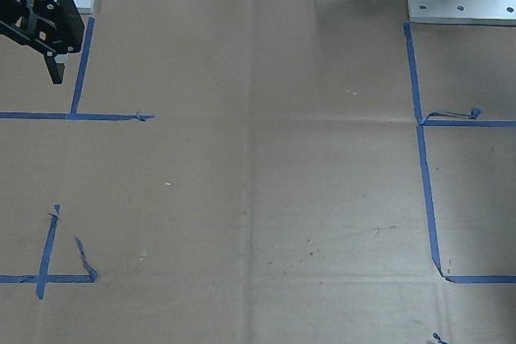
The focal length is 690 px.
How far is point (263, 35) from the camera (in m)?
1.05
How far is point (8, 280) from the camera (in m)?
0.83
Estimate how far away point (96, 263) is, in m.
0.85
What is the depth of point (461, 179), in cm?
94.0
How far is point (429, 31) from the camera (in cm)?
108.1
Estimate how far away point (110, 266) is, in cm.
85.6
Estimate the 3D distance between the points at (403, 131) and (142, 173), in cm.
36.9
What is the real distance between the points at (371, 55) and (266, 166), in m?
0.25
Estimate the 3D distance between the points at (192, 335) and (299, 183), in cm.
24.6
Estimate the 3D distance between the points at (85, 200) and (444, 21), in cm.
60.7
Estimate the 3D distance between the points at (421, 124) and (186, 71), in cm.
35.1
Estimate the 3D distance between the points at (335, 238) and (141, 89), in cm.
35.8
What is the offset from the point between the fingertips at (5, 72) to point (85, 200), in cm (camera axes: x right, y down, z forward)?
-2.2, 12.3, 29.1
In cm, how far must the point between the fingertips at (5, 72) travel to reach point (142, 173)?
32.8
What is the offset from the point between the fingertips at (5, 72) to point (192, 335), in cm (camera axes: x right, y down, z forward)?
13.3, 27.9, 20.1
